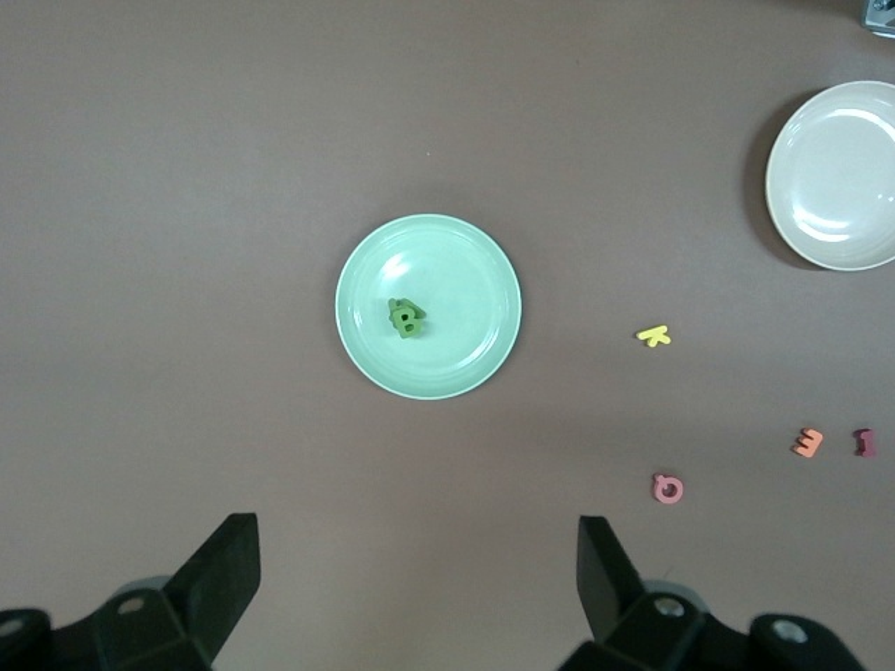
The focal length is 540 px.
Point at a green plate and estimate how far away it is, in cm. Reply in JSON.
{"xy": [437, 262], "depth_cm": 59.9}
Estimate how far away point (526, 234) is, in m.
0.604
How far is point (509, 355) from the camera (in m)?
0.619
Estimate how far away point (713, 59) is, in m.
0.587
